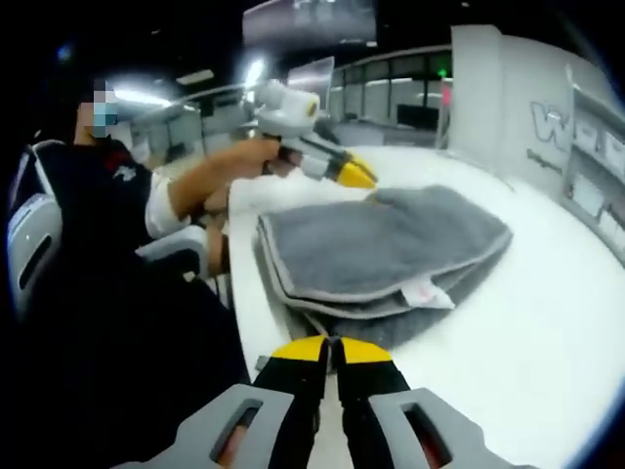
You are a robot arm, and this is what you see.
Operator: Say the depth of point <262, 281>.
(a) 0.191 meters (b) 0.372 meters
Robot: (a)
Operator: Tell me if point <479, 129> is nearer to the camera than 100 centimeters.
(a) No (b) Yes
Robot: (a)
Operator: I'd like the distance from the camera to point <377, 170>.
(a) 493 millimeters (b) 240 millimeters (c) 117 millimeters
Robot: (a)
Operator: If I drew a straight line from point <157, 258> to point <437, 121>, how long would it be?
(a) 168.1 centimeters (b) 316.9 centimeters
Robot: (b)
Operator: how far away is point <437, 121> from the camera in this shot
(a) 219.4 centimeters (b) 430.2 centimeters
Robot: (a)
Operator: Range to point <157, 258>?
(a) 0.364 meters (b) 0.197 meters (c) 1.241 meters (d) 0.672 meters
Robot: (a)
